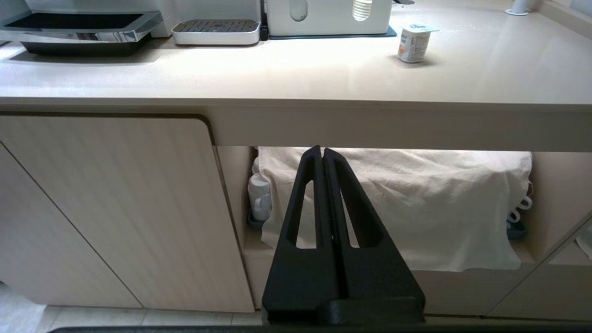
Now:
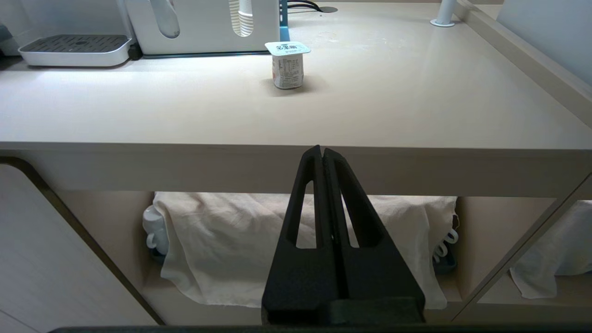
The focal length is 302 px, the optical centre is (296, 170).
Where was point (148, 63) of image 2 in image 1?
[276, 43]
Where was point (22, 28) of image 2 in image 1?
[167, 14]
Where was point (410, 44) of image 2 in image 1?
[497, 29]
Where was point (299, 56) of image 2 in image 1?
[428, 34]
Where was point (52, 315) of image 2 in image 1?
[154, 276]
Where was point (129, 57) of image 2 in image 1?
[260, 38]
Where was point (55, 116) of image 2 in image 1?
[230, 81]
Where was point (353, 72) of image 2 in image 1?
[460, 51]
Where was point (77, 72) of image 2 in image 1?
[220, 49]
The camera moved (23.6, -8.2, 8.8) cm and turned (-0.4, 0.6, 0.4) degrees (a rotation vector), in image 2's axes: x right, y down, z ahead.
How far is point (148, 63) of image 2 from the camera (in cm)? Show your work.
Match in image 1: (276, 43)
Lens distortion: small
With the camera's turn undone = (276, 43) rotated by (0.4, -0.6, -0.4) degrees = (272, 41)
Disparity in x = 272 - 148 = 124 px
Pixels from centre = 272 - 296 = -24 px
Depth = (focal length * move right - pixels from centre * move ahead) / disparity = (302 * 23.6 - (-24) * 8.8) / 124 = (7127.2 - (-211.2)) / 124 = 7338.4 / 124 = 59.2 cm
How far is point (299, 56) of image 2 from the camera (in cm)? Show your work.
Match in image 1: (428, 34)
Lens distortion: small
With the camera's turn undone = (428, 34) rotated by (0.4, -0.6, -0.4) degrees = (424, 31)
Disparity in x = 424 - 299 = 125 px
Pixels from centre = 424 - 296 = 128 px
Depth = (focal length * move right - pixels from centre * move ahead) / disparity = (302 * 23.6 - 128 * 8.8) / 125 = (7127.2 - 1126.4) / 125 = 6000.8 / 125 = 48.0 cm
